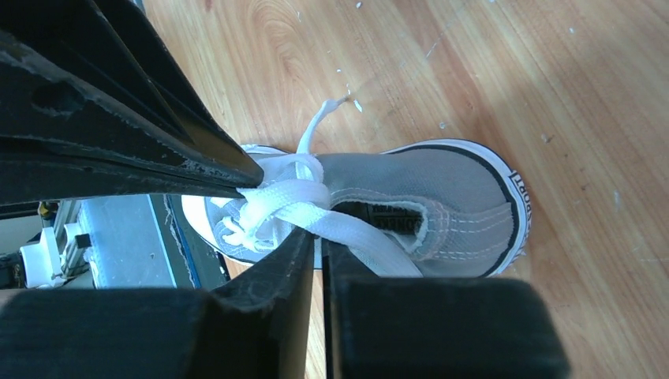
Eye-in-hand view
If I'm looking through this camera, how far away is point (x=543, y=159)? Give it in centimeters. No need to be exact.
About 14 cm.
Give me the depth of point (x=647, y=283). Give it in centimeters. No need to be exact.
About 12 cm.
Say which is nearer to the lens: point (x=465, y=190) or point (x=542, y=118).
Point (x=465, y=190).
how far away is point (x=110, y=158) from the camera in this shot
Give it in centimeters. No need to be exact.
About 9 cm.
